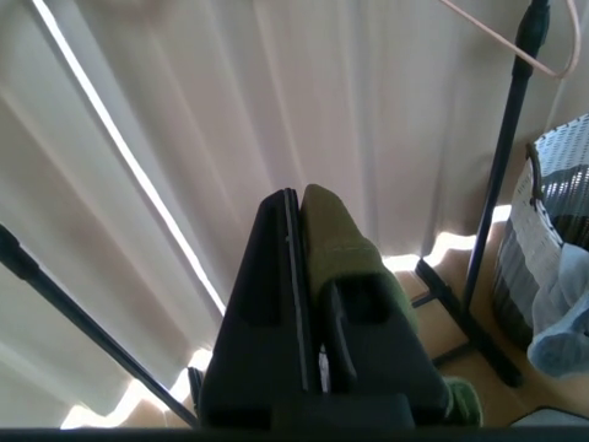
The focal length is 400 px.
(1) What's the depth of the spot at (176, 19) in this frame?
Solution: Estimated at 0.531 m.
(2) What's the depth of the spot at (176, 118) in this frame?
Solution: Estimated at 0.627 m.
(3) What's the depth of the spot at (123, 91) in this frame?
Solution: Estimated at 0.570 m.
